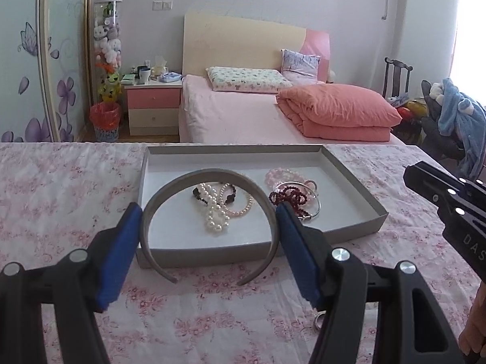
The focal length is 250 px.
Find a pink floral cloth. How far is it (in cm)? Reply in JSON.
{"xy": [203, 340], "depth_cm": 16.4}
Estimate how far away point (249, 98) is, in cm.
172.0
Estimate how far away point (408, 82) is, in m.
2.037
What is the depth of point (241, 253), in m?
0.232
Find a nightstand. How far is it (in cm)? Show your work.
Pixel: (154, 103)
Opposite edges: (152, 80), (153, 135)
Apparent size = √((153 - 152)² + (135 - 80)²) = 55 px
Actual size ≈ 45.7 cm
Distance from the camera = focal length × actual size / apparent size = 250 × 45.7 / 55 = 207.7 cm
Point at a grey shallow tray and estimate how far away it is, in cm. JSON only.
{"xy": [351, 214], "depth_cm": 31.3}
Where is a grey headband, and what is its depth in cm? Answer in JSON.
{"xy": [185, 181], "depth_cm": 12.4}
